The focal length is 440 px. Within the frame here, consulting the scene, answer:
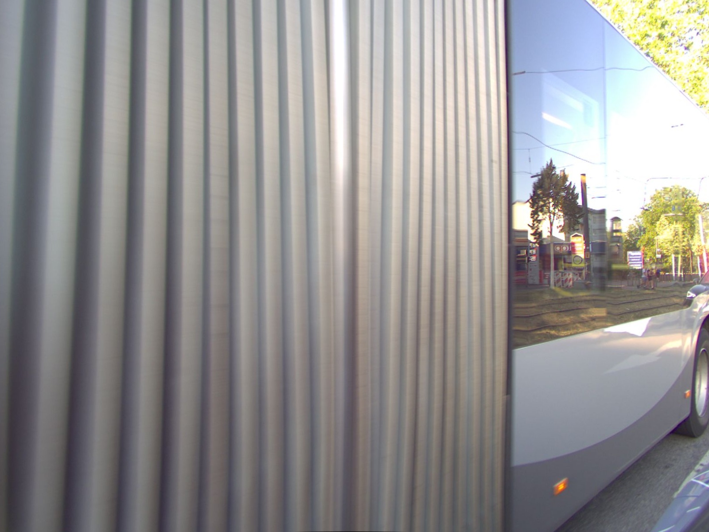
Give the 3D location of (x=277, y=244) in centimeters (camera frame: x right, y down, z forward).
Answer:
(-20, -5, 112)

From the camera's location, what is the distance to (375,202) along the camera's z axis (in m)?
1.40

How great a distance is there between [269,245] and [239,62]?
0.43 meters

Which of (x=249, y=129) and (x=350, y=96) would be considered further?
(x=350, y=96)

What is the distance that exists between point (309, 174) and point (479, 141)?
79cm

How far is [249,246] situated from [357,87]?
0.54 meters

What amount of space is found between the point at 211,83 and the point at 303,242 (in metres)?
0.43

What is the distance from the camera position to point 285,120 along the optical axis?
3.90 ft

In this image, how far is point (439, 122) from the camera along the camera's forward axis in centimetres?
158

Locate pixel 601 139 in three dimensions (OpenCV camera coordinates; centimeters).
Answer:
(129, -64, 230)

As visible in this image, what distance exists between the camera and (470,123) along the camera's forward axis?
5.29 feet

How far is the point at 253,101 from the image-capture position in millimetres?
1110

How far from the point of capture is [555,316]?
5.38m

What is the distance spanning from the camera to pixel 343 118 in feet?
4.40

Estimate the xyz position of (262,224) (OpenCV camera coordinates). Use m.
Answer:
(-0.23, -0.10, 1.07)

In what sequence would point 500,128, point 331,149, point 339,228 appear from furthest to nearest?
point 500,128 > point 339,228 > point 331,149

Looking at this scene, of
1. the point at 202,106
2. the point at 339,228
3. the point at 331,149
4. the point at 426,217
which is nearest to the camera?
the point at 202,106

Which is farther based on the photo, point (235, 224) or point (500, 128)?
point (500, 128)

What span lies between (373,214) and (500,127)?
2.25ft

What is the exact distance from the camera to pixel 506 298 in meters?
3.02

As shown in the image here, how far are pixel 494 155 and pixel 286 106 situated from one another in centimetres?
92

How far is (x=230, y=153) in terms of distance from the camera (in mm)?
1068

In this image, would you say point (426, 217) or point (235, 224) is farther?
point (426, 217)
